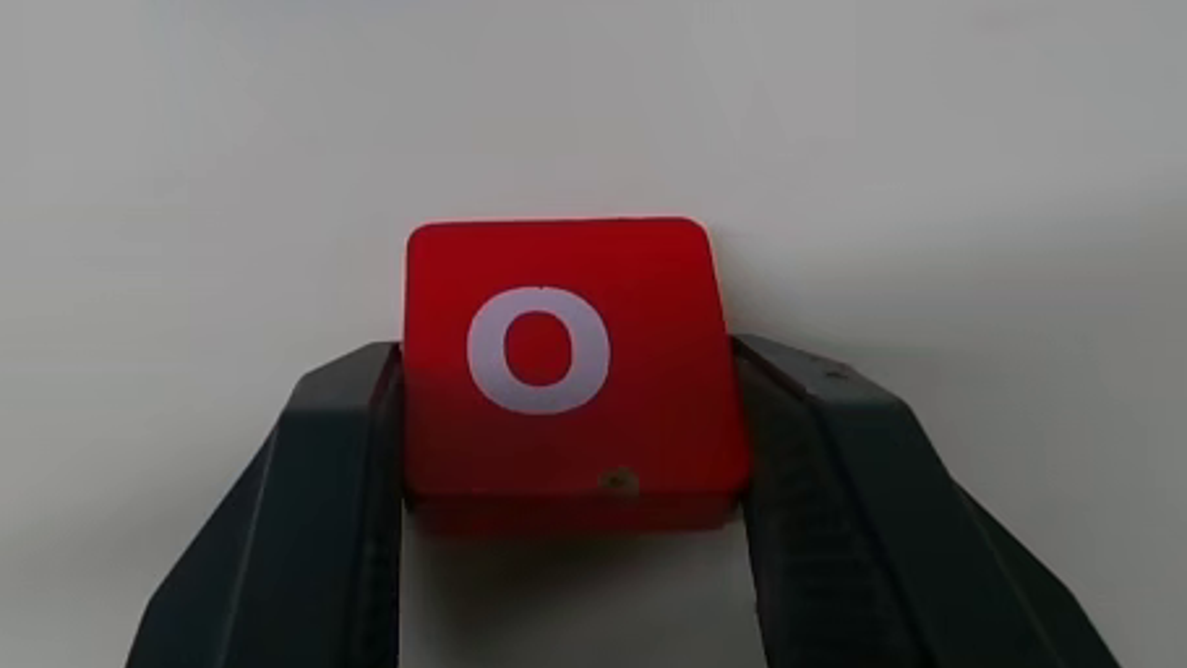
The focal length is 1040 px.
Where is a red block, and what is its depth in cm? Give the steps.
Pixel: (567, 358)
Edge pixels: (572, 223), (579, 531)
Span in the image = sqrt((579 - 572)^2 + (531 - 223)^2) = 308 px
Physical span: about 3.0 cm
Distance from the camera = focal length * physical span / span in the image = 1040 * 3.0 / 308 = 10.1 cm
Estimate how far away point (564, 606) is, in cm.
10.7
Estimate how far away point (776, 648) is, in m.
0.083
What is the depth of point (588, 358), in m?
0.095
